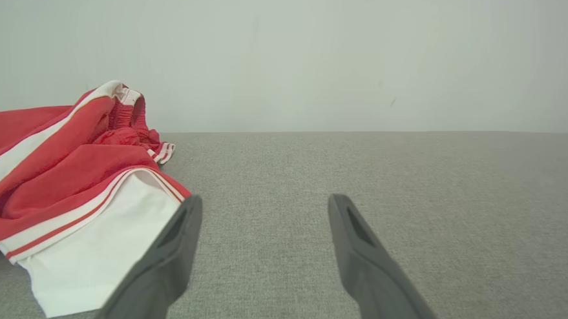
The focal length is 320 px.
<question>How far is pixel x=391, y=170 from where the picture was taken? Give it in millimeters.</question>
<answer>352 mm</answer>
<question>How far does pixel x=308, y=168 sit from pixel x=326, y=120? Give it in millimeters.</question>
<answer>321 mm</answer>
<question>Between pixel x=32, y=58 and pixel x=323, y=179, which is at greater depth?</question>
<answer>pixel x=32, y=58</answer>
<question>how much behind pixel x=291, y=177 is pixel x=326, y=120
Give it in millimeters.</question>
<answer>323 mm</answer>
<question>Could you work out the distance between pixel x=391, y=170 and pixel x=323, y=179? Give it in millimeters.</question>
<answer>80 mm</answer>
